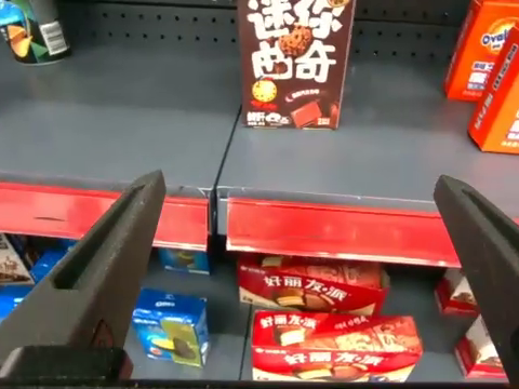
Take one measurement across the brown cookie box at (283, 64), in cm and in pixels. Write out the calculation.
True size: about 8.2 cm
Edges: (243, 64), (346, 64)
Size in pixels = 346 - 243 = 103 px
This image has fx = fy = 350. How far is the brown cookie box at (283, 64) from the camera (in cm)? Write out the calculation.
Distance from the camera = focal length * true size / size in pixels = 350 * 8.2 / 103 = 27.9 cm
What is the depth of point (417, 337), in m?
0.47
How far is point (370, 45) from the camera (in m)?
0.44
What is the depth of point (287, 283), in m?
0.57
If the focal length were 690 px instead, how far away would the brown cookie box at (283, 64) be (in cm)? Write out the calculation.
Distance from the camera = focal length * true size / size in pixels = 690 * 8.2 / 103 = 54.9 cm
